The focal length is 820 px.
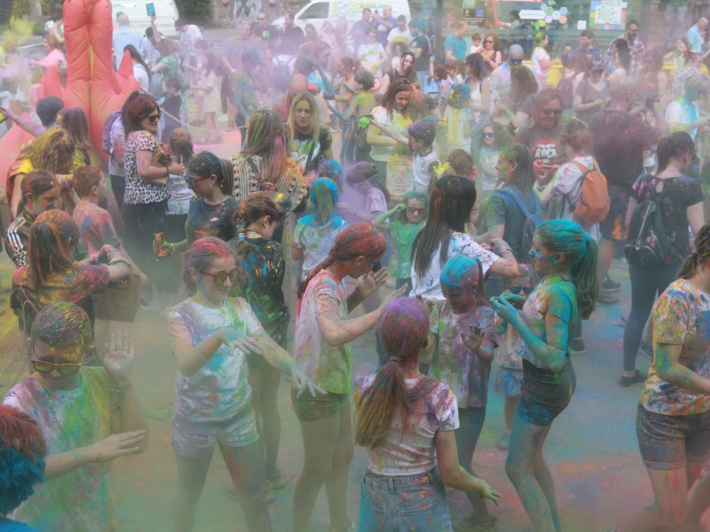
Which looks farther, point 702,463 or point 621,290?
point 621,290

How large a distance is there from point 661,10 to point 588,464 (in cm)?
2241

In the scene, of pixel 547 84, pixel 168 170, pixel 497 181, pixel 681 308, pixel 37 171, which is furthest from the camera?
pixel 547 84

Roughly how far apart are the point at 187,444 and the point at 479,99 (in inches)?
282

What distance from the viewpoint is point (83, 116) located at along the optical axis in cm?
661

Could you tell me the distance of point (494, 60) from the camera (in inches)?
540

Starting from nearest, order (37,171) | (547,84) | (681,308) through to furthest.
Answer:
(681,308) → (37,171) → (547,84)

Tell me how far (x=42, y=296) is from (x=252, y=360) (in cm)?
106

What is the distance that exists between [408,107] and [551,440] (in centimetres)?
382

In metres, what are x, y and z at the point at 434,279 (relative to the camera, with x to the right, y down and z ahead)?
(0.42, 0.07, 4.37)

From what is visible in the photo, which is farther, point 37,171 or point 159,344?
point 159,344

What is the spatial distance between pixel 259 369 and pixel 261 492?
841mm

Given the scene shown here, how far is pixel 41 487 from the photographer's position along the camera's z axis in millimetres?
2811

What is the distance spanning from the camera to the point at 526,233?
17.1ft

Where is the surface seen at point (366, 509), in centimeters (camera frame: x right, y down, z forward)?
(4, 90, 304)

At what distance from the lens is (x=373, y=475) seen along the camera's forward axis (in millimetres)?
3024

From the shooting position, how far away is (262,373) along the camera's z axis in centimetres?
428

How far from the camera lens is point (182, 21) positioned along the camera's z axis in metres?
32.5

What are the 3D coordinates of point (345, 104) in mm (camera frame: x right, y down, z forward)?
(-136, -2356, 11987)

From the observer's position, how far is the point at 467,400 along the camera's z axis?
12.7ft

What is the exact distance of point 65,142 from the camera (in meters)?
5.51

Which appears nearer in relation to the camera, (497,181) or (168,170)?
(168,170)

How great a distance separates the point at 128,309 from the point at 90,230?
124cm
